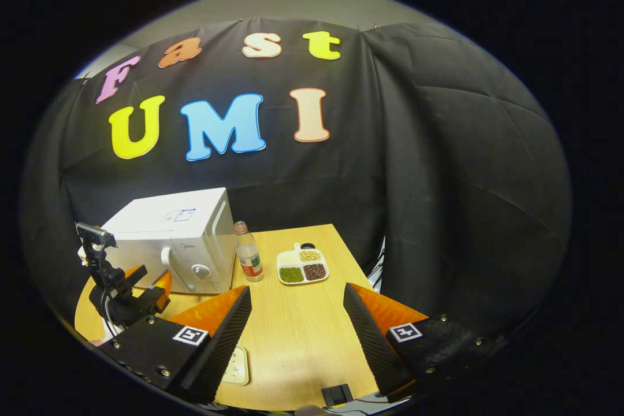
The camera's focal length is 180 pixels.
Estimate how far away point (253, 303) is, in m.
0.433
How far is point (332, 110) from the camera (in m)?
0.709
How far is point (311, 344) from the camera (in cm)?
30.9
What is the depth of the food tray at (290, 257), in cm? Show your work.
Actual span ≈ 15.7 cm
Opposite edges: (277, 263), (326, 263)
Span in pixels = 326 - 277 = 49 px
Distance from the camera = focal length * actual span / span in pixels = 180 * 15.7 / 49 = 57.7 cm
